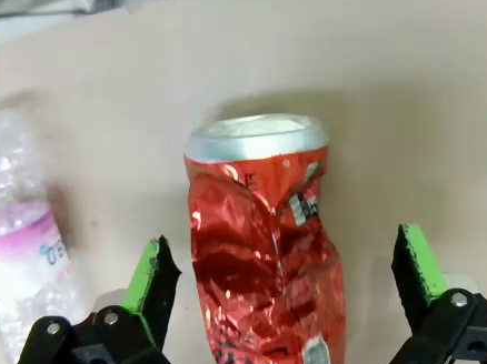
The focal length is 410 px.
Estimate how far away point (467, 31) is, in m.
0.147
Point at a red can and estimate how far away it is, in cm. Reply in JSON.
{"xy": [261, 240], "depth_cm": 12.8}
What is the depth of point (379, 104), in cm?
15.8
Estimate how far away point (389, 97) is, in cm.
15.7
